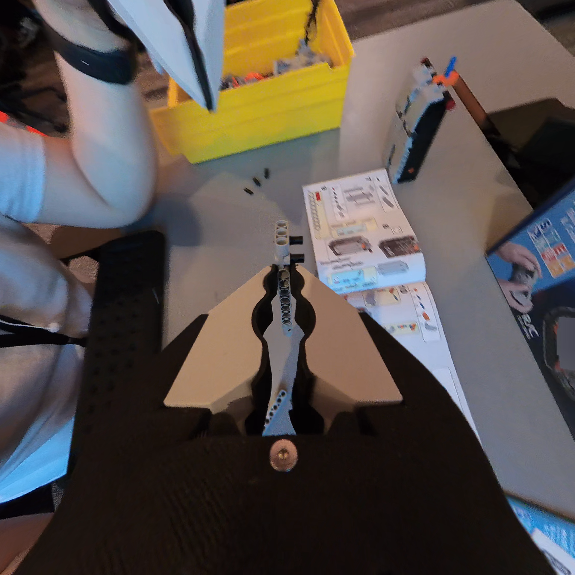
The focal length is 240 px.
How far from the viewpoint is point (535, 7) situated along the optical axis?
56.76 inches

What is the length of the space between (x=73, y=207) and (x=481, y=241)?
1.719ft

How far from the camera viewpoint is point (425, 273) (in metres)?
0.296

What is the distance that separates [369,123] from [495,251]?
277 millimetres

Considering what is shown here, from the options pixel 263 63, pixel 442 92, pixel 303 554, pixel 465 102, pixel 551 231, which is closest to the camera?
pixel 303 554

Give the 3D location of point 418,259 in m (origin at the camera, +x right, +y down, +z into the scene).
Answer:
(0.155, -0.033, 0.284)

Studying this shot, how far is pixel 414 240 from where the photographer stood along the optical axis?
0.956ft

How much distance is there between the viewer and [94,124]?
26.1cm

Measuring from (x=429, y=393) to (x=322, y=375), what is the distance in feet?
0.096

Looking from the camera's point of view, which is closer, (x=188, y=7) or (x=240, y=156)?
(x=188, y=7)

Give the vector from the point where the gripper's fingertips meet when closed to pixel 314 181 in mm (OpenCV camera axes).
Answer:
(43, -151, 219)

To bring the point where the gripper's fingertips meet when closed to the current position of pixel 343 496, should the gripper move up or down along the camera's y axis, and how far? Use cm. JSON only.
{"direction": "down", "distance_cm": 5.2}

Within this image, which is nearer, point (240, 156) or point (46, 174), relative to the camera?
point (46, 174)

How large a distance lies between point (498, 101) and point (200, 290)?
0.529m

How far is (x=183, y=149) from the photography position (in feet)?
1.291

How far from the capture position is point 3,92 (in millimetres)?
1724

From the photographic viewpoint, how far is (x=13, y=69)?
73.52 inches

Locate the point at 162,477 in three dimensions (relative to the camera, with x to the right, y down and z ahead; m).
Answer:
(-0.024, 0.037, 0.047)

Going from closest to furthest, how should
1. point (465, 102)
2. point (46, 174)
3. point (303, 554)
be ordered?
1. point (303, 554)
2. point (46, 174)
3. point (465, 102)

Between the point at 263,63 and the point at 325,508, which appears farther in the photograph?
the point at 263,63

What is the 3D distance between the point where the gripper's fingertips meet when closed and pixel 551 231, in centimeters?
23.2

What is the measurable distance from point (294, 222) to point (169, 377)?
12.20 inches

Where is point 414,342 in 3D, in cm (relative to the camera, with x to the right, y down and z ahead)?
(14.1, 6.1, 26.8)

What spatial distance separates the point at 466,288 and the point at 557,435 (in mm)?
154

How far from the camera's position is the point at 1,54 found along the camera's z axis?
1546mm

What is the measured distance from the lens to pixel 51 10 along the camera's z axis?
0.167m

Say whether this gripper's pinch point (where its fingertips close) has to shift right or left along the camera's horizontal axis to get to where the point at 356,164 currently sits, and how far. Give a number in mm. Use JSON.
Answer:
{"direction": "right", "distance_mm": 108}
